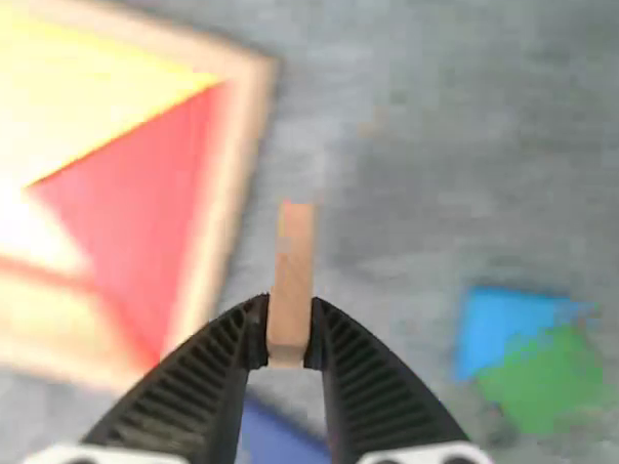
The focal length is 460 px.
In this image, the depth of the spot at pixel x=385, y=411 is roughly 8.8 cm.
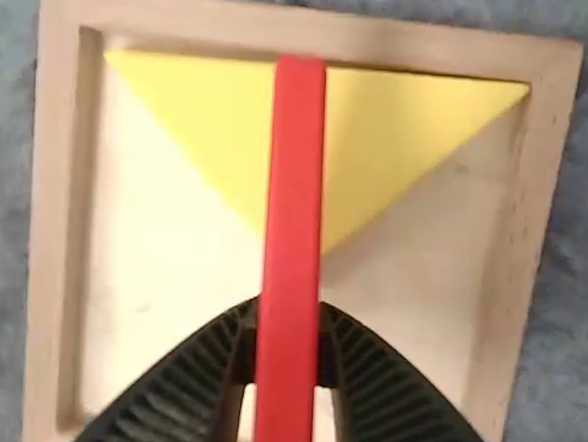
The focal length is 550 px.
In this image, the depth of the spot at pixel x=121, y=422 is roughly 8.8 cm.
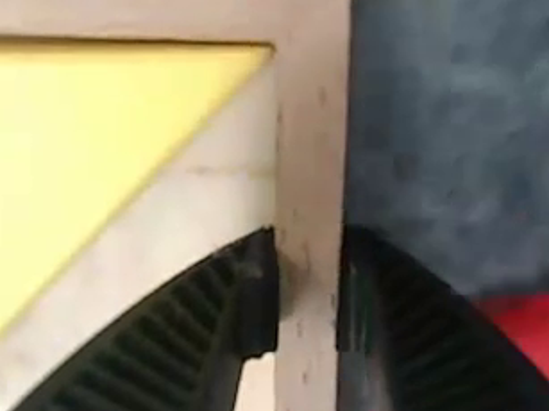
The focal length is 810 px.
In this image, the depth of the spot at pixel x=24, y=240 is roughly 12.9 cm.
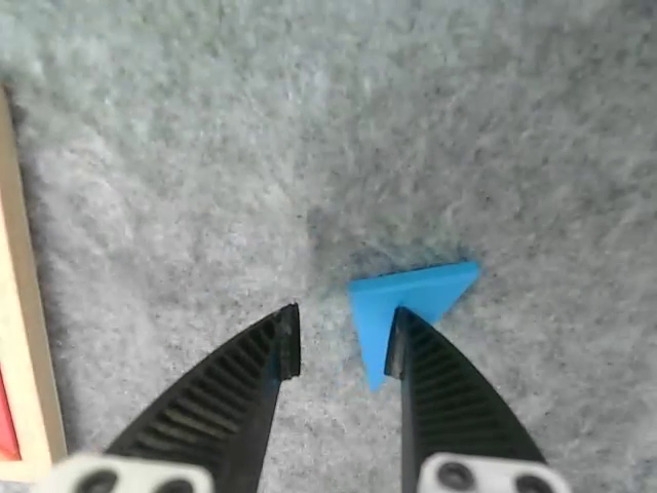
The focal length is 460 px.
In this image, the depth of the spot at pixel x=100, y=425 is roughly 15.1 cm.
